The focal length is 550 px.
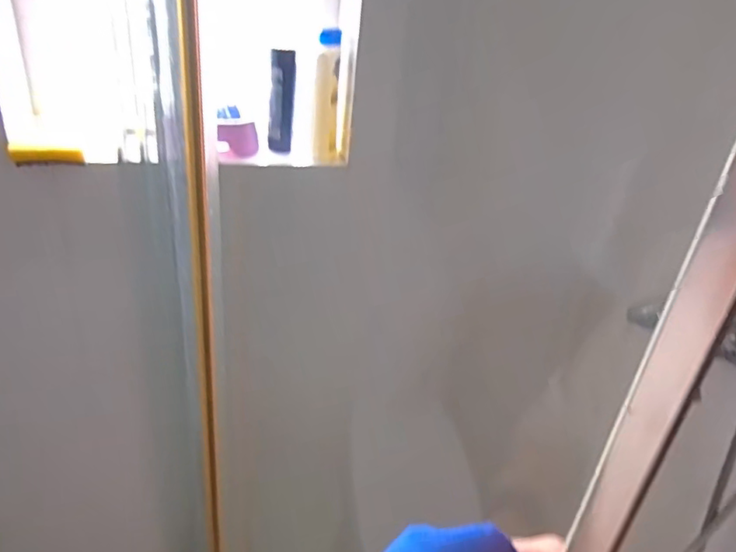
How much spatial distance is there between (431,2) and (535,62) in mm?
150

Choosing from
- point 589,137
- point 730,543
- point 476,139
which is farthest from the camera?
point 730,543

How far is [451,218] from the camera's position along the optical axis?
0.696 meters

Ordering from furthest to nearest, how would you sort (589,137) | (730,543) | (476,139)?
(730,543), (476,139), (589,137)

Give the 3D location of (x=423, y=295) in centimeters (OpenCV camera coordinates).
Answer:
(7.0, 2.5, 70.1)

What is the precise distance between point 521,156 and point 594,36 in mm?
146

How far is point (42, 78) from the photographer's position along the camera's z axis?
0.893 m

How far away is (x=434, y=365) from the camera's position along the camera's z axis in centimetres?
68.1

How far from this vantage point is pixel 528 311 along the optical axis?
2.159ft

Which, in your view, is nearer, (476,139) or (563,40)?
(563,40)

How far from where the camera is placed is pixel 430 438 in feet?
2.158

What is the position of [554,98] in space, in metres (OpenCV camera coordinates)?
(0.214, -0.204, 0.636)

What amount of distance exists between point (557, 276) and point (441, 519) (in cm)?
31.1

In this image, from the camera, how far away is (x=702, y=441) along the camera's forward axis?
2.785 feet

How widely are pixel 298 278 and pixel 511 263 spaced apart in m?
0.293

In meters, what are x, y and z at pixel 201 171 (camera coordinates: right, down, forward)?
(-0.099, -0.062, 0.331)

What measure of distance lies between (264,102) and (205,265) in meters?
0.651

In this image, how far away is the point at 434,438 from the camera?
25.89 inches

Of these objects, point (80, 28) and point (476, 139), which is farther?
point (80, 28)

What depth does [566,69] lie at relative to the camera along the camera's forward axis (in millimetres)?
625

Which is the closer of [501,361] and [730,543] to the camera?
[501,361]

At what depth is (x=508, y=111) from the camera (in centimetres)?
66.2

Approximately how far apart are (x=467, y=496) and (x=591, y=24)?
0.542 meters
